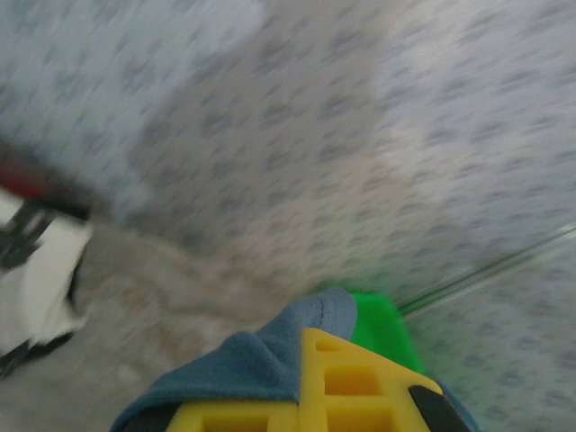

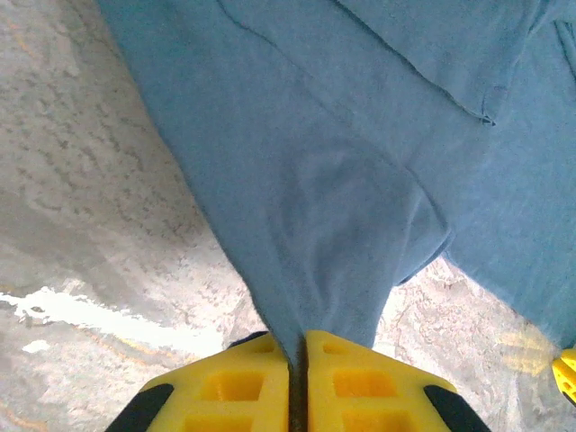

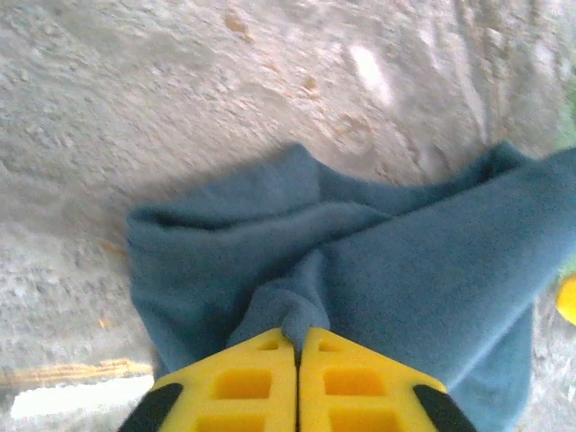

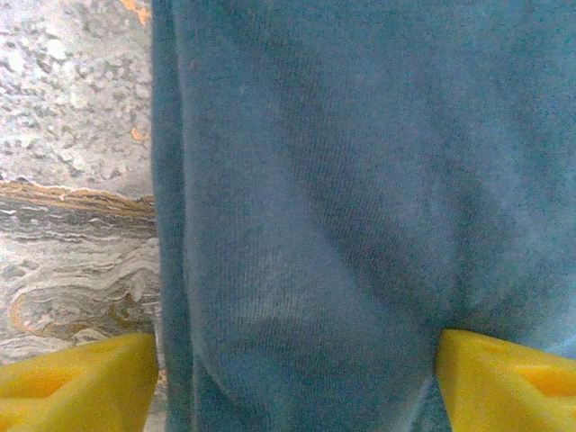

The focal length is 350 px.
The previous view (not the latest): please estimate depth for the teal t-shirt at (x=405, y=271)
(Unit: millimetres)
136 millimetres
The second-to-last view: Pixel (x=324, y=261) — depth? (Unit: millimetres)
135 millimetres
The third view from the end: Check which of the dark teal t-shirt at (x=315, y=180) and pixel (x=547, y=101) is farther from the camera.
pixel (x=547, y=101)
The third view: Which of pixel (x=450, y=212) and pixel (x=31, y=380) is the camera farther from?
pixel (x=450, y=212)
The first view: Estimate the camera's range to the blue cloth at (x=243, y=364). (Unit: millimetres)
71 millimetres
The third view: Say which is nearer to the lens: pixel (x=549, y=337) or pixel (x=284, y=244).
pixel (x=284, y=244)
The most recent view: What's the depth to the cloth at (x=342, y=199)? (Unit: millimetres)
76 millimetres
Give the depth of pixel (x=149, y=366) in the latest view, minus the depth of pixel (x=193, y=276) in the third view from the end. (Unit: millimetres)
-60 millimetres
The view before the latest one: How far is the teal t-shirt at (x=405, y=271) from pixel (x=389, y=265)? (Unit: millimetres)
6 millimetres
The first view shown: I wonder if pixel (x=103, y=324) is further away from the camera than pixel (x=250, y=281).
no
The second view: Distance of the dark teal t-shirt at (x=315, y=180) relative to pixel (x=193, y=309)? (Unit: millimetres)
79 millimetres
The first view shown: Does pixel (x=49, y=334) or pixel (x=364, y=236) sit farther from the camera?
pixel (x=364, y=236)
